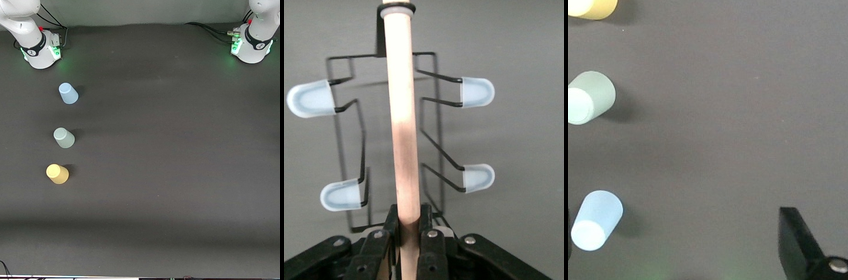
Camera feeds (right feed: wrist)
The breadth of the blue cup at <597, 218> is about 0.065 meters.
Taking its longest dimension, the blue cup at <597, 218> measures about 0.107 meters.
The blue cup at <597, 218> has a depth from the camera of 0.583 meters.
